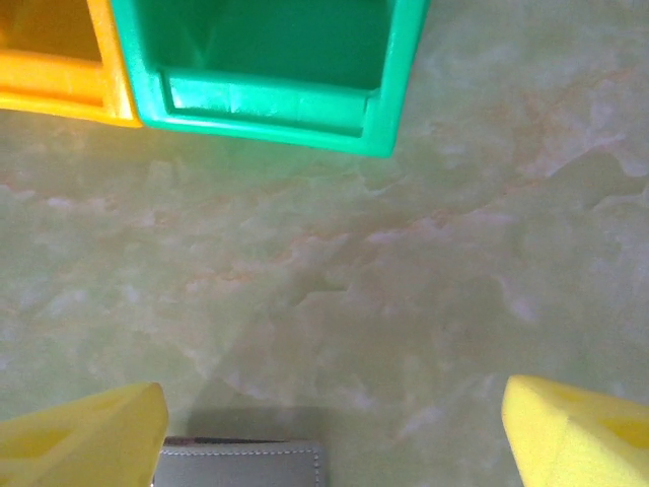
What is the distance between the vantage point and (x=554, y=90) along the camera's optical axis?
0.210m

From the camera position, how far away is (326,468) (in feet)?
0.597

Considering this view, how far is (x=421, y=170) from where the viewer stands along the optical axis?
206 mm

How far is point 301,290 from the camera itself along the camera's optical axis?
0.198 meters

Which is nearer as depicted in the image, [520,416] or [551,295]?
[520,416]

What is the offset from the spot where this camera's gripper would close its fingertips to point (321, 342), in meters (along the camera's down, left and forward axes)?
(0.011, 0.004, 0.100)

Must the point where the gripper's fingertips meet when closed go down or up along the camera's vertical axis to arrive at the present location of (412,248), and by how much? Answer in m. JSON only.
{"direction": "up", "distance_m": 0.035}

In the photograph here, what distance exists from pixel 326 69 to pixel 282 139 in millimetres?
61

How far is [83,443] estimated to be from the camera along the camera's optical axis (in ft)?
0.213

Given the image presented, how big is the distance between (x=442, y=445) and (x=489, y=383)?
36 mm

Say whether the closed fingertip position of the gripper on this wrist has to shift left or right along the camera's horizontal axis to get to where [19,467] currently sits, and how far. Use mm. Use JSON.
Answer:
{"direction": "left", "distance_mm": 48}

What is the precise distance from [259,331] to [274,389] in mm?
29

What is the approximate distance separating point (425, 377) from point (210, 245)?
0.413 ft

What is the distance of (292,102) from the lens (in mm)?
173

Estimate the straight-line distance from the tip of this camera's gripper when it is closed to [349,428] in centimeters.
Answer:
10.5

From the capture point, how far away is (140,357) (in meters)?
0.197

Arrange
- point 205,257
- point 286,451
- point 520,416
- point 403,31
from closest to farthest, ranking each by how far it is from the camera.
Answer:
1. point 520,416
2. point 403,31
3. point 286,451
4. point 205,257

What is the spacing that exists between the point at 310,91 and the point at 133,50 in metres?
0.076

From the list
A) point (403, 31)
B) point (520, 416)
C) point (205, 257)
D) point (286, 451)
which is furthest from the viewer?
point (205, 257)

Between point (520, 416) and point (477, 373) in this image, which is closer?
point (520, 416)

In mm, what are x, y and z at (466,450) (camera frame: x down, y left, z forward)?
(95, -64, 180)

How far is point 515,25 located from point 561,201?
103mm

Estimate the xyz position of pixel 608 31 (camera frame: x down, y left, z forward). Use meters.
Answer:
(-0.116, -0.154, 0.214)

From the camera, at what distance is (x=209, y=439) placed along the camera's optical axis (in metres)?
0.188

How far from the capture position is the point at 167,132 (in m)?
0.220

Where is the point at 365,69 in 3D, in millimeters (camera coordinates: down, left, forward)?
(-96, -21, 215)

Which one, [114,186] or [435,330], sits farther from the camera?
[114,186]
